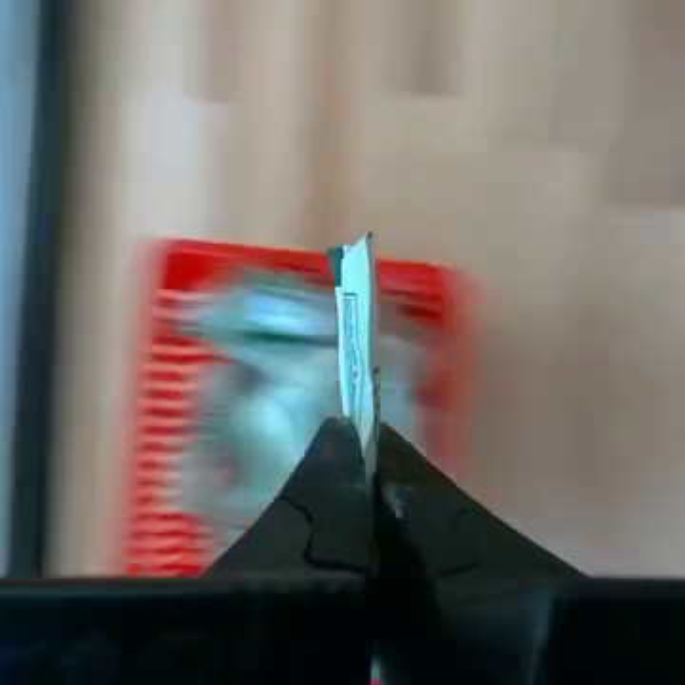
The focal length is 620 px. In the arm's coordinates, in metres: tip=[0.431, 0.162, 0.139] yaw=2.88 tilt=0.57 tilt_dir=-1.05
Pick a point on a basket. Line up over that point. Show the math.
Basket: at (166, 539)
Where the gripper would land: (482, 413)
Gap right in the image: about -0.108 m
Gap up in the image: about -0.046 m
Image right, in the arm's axes = (cos(yaw), sin(yaw)) = (cos(2.88), sin(2.88)) = (-0.966, 0.259)
Image up, in the arm's axes = (-sin(yaw), cos(yaw)) = (-0.259, -0.966)
Move = gap right * image right + gap up * image up = -0.108 * (-0.966, 0.259) + (-0.046) * (-0.259, -0.966) = (0.116, 0.016) m
New position = tip + move = (0.431, 0.162) + (0.116, 0.016) = (0.547, 0.178) m
Length of the move = sqrt(0.116^2 + 0.016^2) = 0.117 m
Already lined up (within 0.02 m)? 0.117 >= 0.02, so no
